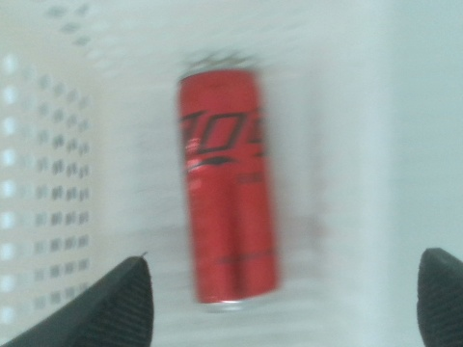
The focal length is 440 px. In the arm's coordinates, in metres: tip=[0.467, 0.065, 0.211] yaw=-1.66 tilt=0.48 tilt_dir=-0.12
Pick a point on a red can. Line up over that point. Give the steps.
Red can: pixel (232, 230)
Spot straight below the gripper: (278, 245)
Error right in the picture ≈ -0.025 m
Error up in the picture ≈ 0.011 m
Picture right, in the arm's axes = (cos(yaw), sin(yaw)) = (cos(-1.66), sin(-1.66)) = (-0.089, -0.996)
Picture up, in the arm's axes = (-sin(yaw), cos(yaw)) = (0.996, -0.089)
Move = error right × picture right + error up × picture up = -0.025 × (-0.089, -0.996) + 0.011 × (0.996, -0.089) = (0.013, 0.024) m
Goal = tip + move = (0.467, 0.065) + (0.013, 0.024) = (0.480, 0.089) m
Length of the move = √(0.013² + 0.024²) = 0.027 m
Already lined up (within 0.02 m)? 0.027 ≥ 0.02, so no
